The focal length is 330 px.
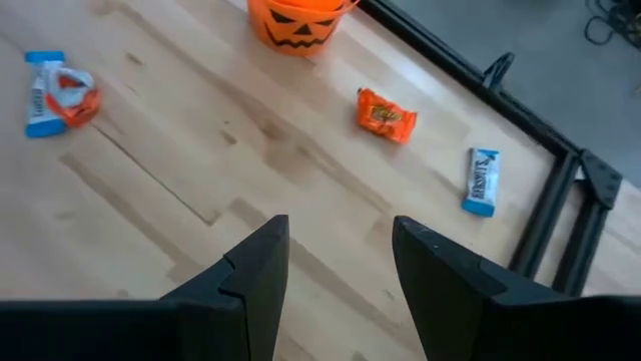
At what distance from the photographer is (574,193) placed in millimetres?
412

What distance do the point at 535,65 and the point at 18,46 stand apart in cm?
214.3

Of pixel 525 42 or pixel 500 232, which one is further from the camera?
pixel 525 42

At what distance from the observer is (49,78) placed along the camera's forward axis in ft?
1.055

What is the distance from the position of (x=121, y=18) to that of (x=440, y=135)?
1.346 ft

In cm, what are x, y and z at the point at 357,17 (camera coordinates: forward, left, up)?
(45.6, -5.5, 22.6)

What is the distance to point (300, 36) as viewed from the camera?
375 mm

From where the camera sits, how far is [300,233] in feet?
1.093

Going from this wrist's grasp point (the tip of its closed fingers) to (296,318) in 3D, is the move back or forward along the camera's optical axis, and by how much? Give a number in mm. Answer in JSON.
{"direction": "forward", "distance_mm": 195}

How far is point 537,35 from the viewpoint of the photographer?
6.121 ft

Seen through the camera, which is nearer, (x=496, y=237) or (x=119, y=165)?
(x=119, y=165)

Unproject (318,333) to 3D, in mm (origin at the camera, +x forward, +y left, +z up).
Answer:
(303, -1, -145)

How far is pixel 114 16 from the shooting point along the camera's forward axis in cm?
37.9

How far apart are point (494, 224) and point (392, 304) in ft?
0.532

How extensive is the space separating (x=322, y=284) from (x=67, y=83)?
0.321 metres

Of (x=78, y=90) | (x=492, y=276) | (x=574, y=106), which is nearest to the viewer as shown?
(x=492, y=276)

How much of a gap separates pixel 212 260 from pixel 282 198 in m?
0.092

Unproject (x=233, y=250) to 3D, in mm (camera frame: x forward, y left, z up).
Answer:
(80, 21, -18)

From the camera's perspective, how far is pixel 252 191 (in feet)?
1.112

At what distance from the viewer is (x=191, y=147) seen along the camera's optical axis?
13.46 inches

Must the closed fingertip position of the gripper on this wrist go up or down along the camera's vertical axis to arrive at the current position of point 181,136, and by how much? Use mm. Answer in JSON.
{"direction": "up", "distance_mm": 62}

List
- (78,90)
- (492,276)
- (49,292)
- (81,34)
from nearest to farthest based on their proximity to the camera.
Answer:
1. (492,276)
2. (49,292)
3. (78,90)
4. (81,34)

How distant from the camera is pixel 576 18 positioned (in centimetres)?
199.0

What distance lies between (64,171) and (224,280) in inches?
13.06

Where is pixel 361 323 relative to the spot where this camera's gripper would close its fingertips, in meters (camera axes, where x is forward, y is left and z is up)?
(0.205, -0.031, -0.122)

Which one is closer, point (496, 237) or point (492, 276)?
point (492, 276)

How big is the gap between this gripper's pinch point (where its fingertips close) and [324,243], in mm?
230
